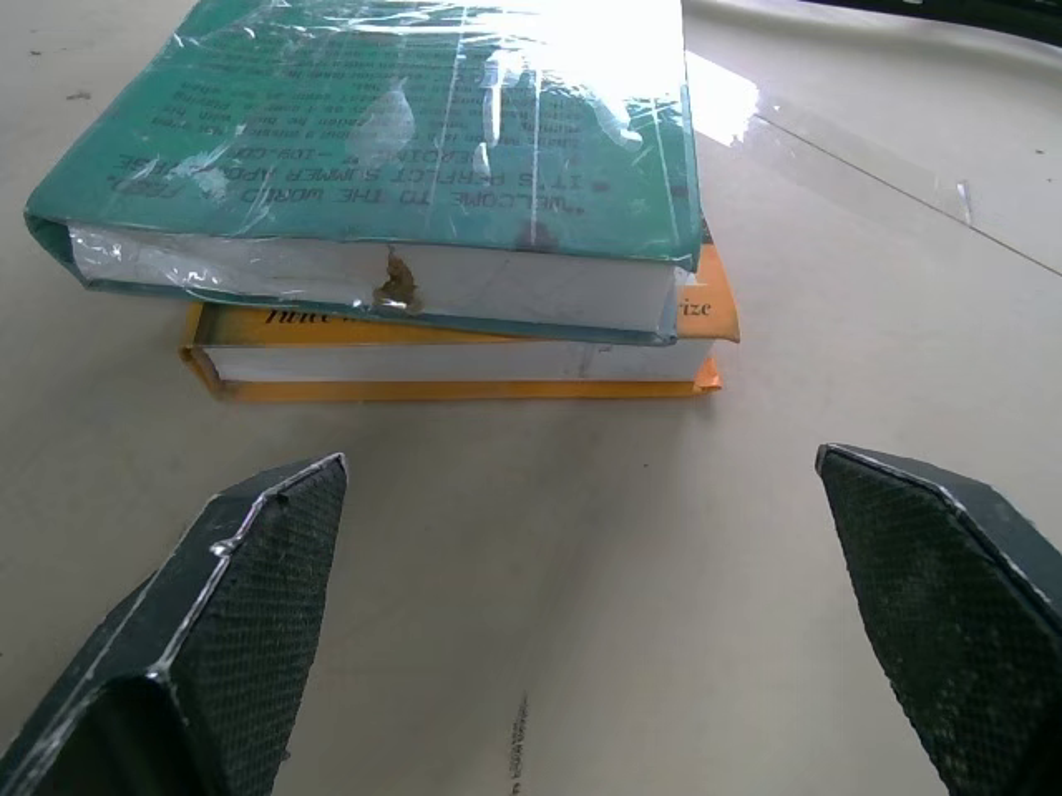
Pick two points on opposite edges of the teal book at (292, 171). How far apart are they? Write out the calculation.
Physical size ~ 15.2 cm
Opposite edges: (52, 171), (696, 171)
Apparent size = 696 - 52 = 644 px
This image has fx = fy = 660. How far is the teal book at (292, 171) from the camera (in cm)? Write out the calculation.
Depth = focal length * physical size / apparent size = 660 * 15.2 / 644 = 15.6 cm
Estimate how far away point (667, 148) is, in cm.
16.2
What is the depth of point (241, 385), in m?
0.178
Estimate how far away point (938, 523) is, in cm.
7.2
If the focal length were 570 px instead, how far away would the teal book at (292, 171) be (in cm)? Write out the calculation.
Depth = focal length * physical size / apparent size = 570 * 15.2 / 644 = 13.5 cm
